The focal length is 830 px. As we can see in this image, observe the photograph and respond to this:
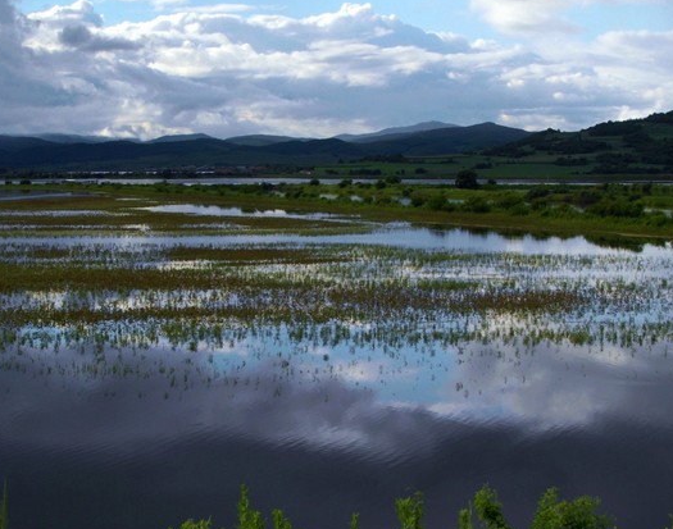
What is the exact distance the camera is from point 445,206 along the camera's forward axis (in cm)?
7347

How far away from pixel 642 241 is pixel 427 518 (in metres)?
41.7

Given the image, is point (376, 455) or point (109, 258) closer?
point (376, 455)

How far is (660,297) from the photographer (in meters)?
27.4

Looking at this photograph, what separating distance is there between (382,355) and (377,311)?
5.14 metres

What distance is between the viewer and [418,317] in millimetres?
23562

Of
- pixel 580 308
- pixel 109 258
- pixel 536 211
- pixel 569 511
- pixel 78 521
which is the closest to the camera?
pixel 569 511

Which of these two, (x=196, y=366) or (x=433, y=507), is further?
(x=196, y=366)

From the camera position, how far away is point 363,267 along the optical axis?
33817mm

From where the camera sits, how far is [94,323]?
2195cm

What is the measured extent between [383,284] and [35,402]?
52.0 feet

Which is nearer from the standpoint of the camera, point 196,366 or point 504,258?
point 196,366

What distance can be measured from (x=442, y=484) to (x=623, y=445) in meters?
3.56

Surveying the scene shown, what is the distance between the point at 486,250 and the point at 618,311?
1711cm

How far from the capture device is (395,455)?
12.8 metres

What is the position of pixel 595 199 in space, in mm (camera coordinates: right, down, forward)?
(23517, -5945, 75690)

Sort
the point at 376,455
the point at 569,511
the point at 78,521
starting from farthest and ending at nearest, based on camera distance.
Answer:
the point at 376,455, the point at 78,521, the point at 569,511

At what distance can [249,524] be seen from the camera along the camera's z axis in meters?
6.90

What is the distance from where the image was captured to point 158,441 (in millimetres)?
13139

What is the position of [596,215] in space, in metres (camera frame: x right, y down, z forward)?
(19.92, -3.73, 63.83)

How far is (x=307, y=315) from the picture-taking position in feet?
77.0

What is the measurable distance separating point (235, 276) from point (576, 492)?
69.3 feet

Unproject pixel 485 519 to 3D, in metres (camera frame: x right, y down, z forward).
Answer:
(1.34, 2.31, 7.56)
